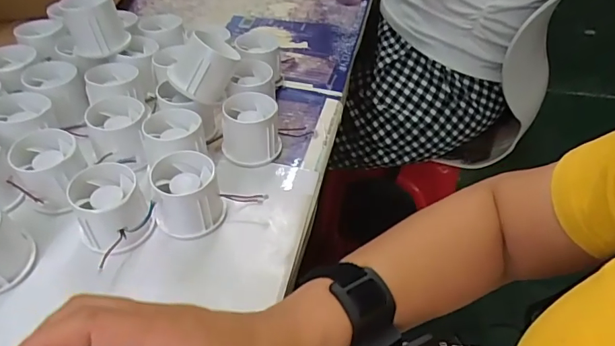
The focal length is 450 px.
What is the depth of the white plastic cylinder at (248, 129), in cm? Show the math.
Edges: (251, 91), (251, 167)
Physical span ≈ 7.3 cm
Span in pixels = 167 - 91 = 76 px
Distance from the camera = focal length · physical span / span in pixels = 450 · 7.3 / 76 = 43.2 cm
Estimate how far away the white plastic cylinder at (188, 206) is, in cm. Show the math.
Edges: (187, 150), (187, 239)
Physical span ≈ 7.3 cm
Span in pixels = 239 - 150 = 89 px
Distance from the camera = focal length · physical span / span in pixels = 450 · 7.3 / 89 = 36.9 cm
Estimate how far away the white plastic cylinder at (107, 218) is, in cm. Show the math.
Edges: (94, 164), (127, 249)
Physical span ≈ 7.3 cm
Span in pixels = √((127 - 94)² + (249 - 164)²) = 91 px
Distance from the camera = focal length · physical span / span in pixels = 450 · 7.3 / 91 = 36.1 cm
